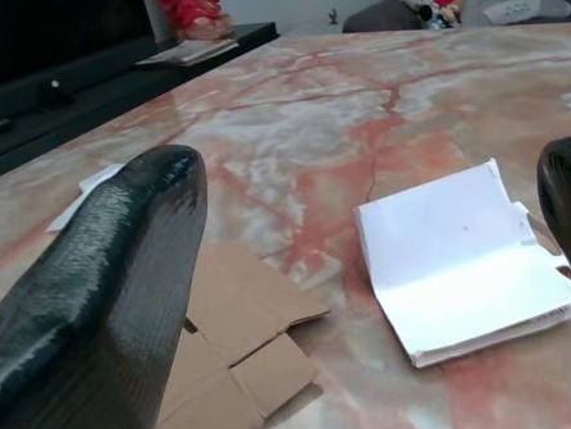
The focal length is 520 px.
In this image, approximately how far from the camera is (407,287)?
269mm

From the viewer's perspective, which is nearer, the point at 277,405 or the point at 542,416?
the point at 542,416

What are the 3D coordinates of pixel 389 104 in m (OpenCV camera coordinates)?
(0.107, -0.114, 0.525)

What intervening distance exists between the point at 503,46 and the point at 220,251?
1.641ft

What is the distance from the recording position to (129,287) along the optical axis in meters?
0.07

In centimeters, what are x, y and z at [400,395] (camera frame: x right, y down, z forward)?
(4.9, 7.7, 22.3)

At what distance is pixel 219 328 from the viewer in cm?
27.8

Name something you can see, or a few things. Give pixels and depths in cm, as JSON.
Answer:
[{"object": "paper", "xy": [461, 258], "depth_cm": 27.0}]

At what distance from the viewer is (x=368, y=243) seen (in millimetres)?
278

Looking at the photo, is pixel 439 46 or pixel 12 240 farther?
pixel 439 46

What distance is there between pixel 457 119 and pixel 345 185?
14.7 centimetres

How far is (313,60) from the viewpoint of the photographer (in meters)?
0.74

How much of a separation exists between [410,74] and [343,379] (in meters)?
0.45

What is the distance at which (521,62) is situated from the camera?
1.886 feet

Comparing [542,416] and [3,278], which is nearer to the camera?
[542,416]

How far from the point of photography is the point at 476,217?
0.28 meters

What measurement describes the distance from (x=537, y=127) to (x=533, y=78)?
131mm

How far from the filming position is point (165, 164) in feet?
0.28
